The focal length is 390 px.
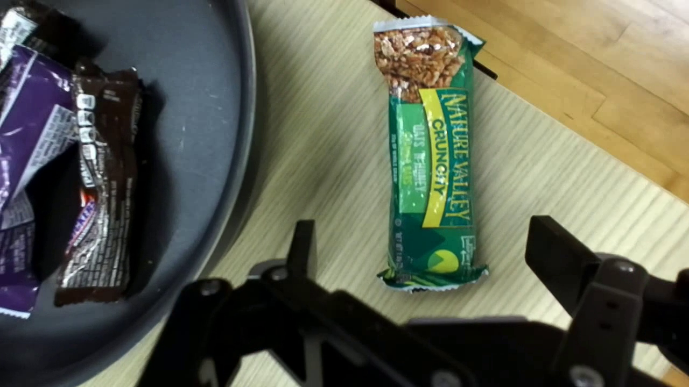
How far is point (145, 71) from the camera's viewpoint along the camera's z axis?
0.227 m

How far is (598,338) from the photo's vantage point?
0.080m

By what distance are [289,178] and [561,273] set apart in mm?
138

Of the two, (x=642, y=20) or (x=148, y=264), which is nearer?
(x=148, y=264)

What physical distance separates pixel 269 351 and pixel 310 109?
0.139 metres

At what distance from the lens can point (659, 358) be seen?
18.6 centimetres

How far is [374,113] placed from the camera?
0.215 meters

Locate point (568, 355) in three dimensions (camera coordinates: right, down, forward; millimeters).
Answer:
(41, 30, 74)

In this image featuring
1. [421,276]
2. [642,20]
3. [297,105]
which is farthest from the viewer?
[642,20]

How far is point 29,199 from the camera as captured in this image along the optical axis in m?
0.222

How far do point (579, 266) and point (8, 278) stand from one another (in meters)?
0.278

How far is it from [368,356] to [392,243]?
11.8 centimetres

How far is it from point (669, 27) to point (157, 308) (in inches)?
47.55

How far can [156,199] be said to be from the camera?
0.732ft

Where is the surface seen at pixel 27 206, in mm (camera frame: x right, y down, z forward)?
(-178, 7, 220)

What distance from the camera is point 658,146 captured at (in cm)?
91.6

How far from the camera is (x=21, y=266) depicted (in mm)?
222

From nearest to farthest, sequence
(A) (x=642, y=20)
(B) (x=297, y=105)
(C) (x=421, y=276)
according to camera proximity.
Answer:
(C) (x=421, y=276), (B) (x=297, y=105), (A) (x=642, y=20)

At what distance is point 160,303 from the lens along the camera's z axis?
0.531ft

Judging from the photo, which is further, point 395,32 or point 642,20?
point 642,20

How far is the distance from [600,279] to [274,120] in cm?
17.1

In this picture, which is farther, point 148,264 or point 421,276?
point 148,264

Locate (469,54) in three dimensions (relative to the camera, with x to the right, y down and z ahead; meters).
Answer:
(0.059, -0.068, 0.190)
